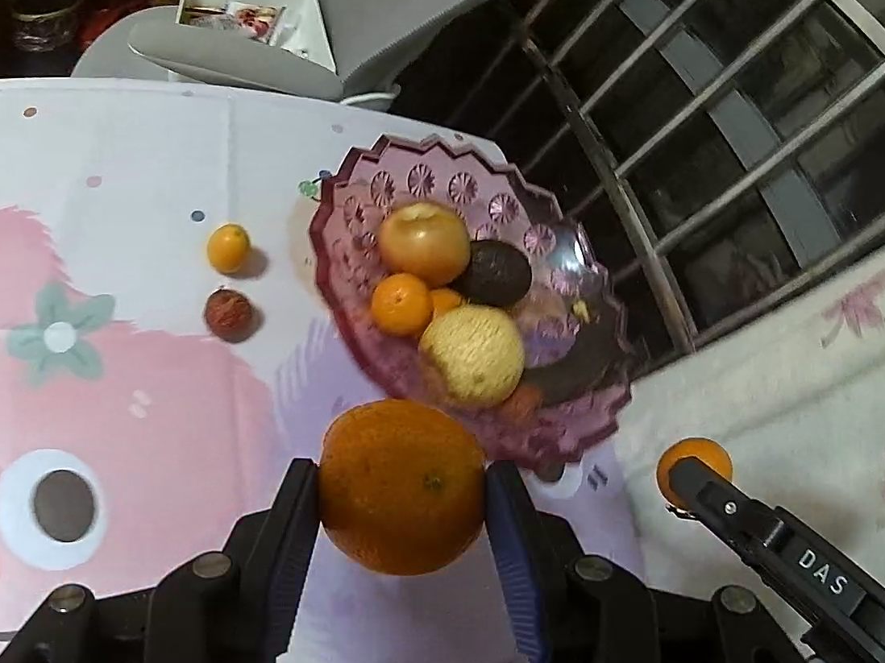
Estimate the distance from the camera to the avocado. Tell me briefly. Close to 37.9 cm.
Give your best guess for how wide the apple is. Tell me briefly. Approximately 6.7 cm.
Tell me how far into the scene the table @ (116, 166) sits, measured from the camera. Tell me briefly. Depth: 32.3 cm.
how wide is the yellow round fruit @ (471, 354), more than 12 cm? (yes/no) no
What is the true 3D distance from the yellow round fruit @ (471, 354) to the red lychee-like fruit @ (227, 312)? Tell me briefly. About 14.9 cm apart.
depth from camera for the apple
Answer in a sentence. The camera is 32.9 cm from the apple.
